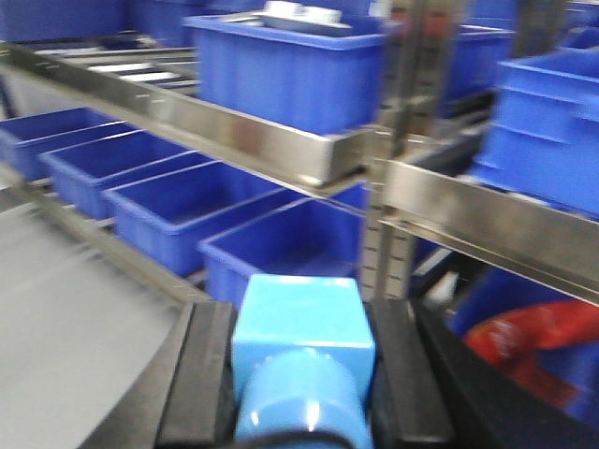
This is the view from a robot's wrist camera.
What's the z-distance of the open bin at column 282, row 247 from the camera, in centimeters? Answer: 141.0
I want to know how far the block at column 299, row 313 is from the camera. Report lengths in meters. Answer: 0.107
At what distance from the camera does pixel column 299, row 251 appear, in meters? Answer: 1.468
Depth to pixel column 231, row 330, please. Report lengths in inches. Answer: 4.0
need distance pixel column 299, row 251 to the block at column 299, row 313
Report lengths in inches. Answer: 53.7
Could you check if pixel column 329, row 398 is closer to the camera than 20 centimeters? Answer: Yes.
